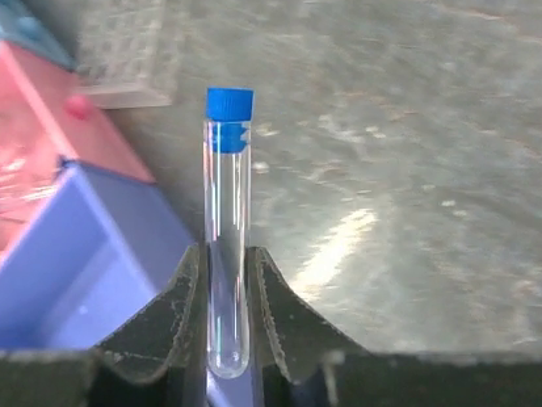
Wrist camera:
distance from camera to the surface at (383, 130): 30 cm
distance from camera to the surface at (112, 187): 32 cm
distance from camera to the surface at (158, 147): 38 cm
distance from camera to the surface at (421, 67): 29 cm
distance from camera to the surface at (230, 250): 14 cm
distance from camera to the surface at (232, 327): 14 cm
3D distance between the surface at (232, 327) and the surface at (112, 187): 20 cm
